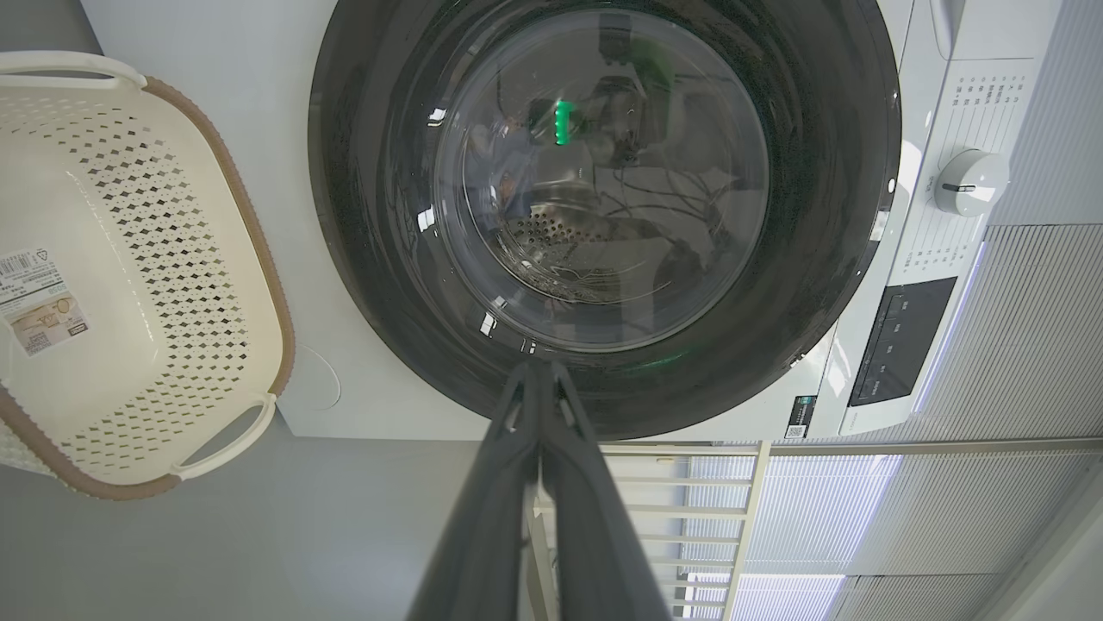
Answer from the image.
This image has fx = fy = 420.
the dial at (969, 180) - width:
1.9 inches
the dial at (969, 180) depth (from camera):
11.5 inches
